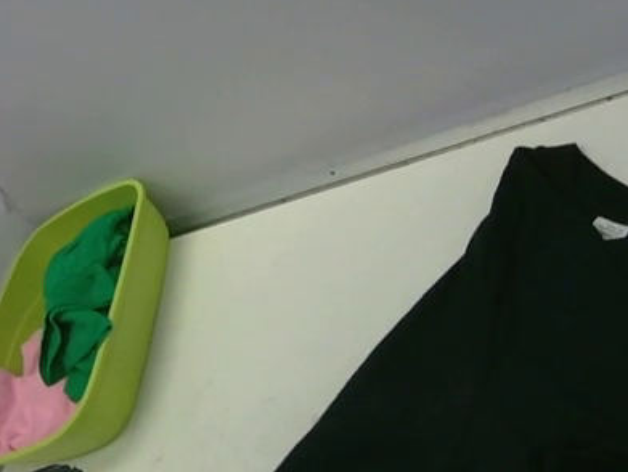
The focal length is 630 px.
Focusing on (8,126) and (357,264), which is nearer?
(357,264)

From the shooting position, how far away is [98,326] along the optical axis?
65.2 centimetres

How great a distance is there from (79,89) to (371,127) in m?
0.330

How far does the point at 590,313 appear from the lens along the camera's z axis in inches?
16.92

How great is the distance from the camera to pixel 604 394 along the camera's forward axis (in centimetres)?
40.9

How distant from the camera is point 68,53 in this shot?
24.98 inches

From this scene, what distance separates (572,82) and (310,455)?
1.216ft

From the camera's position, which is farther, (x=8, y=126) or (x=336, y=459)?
(x=8, y=126)

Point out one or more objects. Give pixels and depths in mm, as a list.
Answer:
- small white neck label (609, 227): 445 mm

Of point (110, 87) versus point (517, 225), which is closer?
point (517, 225)

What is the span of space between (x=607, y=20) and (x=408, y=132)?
0.215 meters

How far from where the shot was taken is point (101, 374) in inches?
24.17

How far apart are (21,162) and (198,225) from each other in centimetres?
27.2

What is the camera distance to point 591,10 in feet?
1.793

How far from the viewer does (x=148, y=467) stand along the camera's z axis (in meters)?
0.598

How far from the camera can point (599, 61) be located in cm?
52.4

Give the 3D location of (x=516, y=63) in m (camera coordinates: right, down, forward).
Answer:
(0.187, -0.160, 0.586)

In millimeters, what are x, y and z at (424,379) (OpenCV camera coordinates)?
(79, 103, 475)
